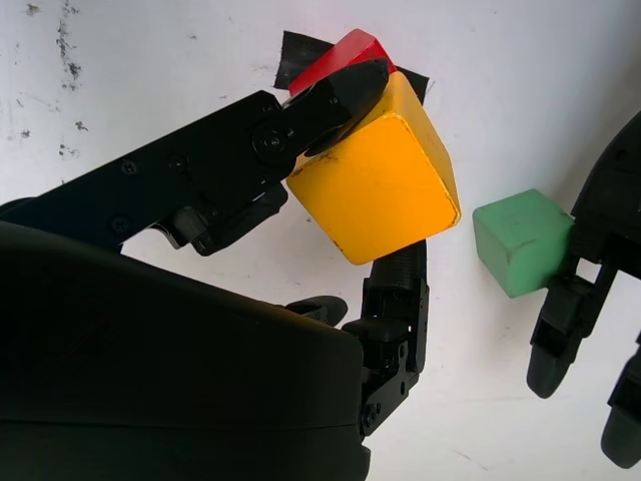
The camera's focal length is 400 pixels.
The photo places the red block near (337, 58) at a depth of 7.4 inches.
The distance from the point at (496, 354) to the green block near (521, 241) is 7.1 inches.
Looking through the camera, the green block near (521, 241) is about 9.6 inches away.
